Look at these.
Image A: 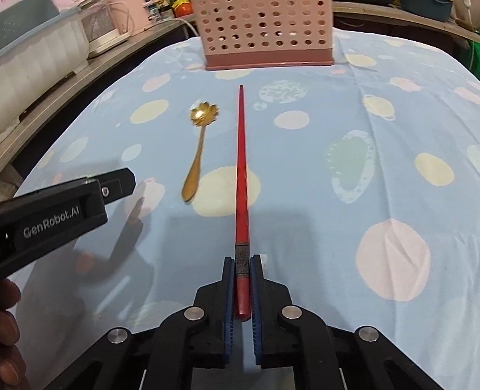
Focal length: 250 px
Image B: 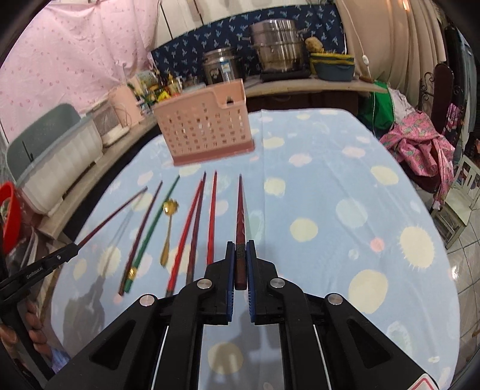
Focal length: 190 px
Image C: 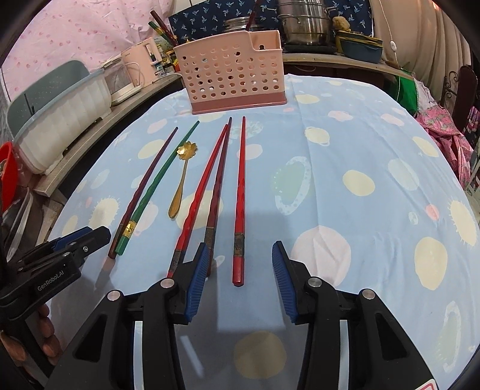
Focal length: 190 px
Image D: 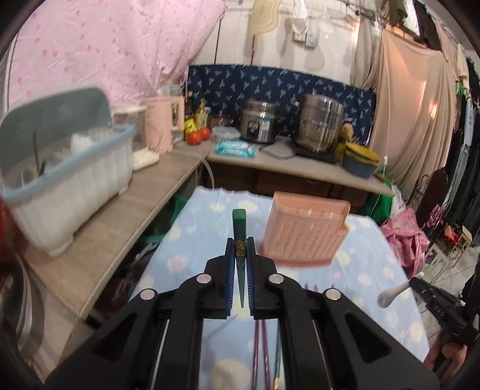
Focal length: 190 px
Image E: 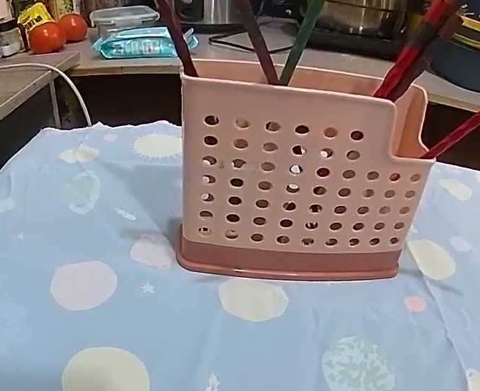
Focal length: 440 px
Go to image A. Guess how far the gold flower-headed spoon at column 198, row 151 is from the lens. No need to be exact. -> About 20 cm.
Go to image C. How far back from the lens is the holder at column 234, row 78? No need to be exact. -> Looks like 27 cm.
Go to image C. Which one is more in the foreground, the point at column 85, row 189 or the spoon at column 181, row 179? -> The nearer one is the spoon at column 181, row 179.
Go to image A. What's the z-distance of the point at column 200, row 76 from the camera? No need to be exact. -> Somewhere near 31 cm.
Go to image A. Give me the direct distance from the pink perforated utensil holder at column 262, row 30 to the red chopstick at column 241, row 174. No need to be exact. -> Looks like 23 cm.
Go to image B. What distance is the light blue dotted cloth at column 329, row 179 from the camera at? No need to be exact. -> Estimated at 26 cm.
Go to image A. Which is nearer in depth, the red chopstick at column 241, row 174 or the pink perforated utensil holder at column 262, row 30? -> The red chopstick, it seems.
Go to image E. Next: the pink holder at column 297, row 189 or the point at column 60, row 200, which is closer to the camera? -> The pink holder at column 297, row 189, I think.
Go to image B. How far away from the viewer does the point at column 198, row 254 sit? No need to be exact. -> The depth is 22 cm.
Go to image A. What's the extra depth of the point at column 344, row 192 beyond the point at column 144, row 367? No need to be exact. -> By about 9 cm.
